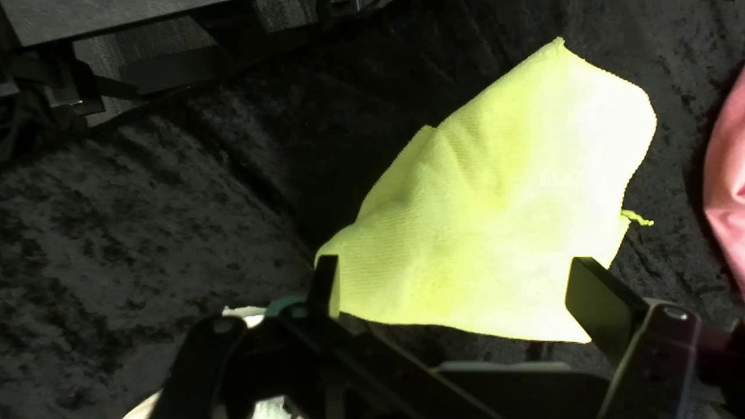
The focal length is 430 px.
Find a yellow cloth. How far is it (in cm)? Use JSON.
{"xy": [495, 198], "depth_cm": 23.1}
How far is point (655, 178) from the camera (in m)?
0.273
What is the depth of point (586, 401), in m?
0.085
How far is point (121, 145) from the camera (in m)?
0.232
